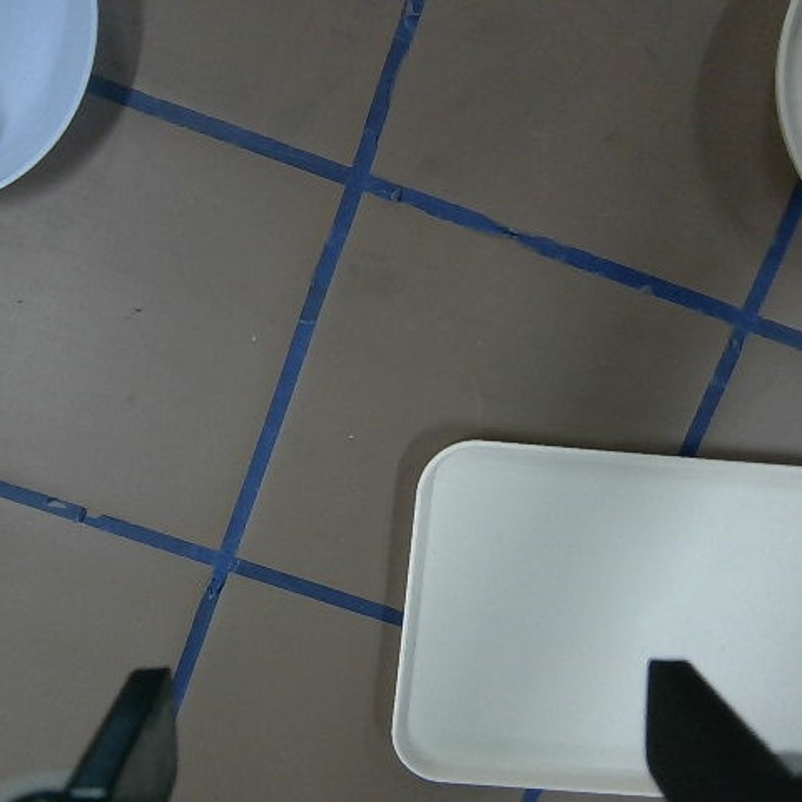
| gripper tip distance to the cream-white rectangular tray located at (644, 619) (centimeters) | 36.3 |
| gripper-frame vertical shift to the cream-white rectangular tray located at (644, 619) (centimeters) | 10.9 down |
